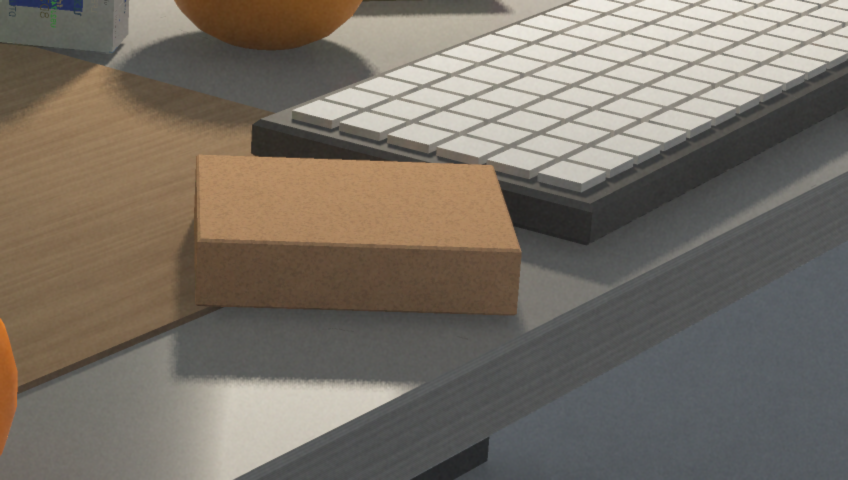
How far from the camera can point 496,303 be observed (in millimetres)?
818

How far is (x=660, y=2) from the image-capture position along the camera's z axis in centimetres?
110.5

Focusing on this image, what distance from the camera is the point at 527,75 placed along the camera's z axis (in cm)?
100.2

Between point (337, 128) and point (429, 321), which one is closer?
point (429, 321)

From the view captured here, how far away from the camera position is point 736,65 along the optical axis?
1026 mm

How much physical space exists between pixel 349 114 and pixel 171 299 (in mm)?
147

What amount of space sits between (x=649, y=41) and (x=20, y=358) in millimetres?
360

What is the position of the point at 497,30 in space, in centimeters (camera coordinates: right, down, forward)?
(2.8, -7.9, 106.2)

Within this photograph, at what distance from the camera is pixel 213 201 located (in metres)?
0.835

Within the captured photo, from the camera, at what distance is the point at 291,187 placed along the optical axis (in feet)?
2.795

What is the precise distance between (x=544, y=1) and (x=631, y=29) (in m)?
0.111

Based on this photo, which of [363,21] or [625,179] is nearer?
[625,179]

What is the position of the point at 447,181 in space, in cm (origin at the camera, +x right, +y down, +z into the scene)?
(0.7, -1.8, 86.7)

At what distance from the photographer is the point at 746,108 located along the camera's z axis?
984 mm

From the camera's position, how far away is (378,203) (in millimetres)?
843

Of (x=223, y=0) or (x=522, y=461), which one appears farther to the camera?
(x=522, y=461)

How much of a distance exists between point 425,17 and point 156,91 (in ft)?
0.537
